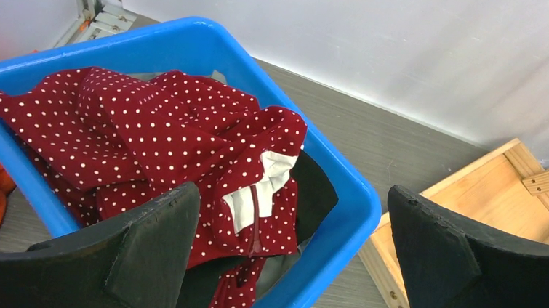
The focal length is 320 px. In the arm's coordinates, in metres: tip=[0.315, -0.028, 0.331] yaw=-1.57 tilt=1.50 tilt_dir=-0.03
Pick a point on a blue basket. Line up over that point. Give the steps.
Blue basket: pixel (187, 44)
Going straight down, the gripper lands at: (221, 280)
Error right in the image ~ -0.091 m
Error up in the image ~ 0.332 m
Image right, in the arm's axes = (cos(yaw), sin(yaw)) = (cos(-1.57), sin(-1.57)) = (0.001, -1.000)
Image up, in the arm's axes = (-sin(yaw), cos(yaw)) = (1.000, 0.001)
Move = error right * image right + error up * image up = -0.091 * (0.001, -1.000) + 0.332 * (1.000, 0.001) = (0.332, 0.091) m
Goal = tip + move = (0.315, -0.028) + (0.332, 0.091) = (0.647, 0.063) m
Distance to move = sqrt(0.332**2 + 0.091**2) = 0.344 m
Already lined up (within 0.02 m)? 0.344 >= 0.02, so no
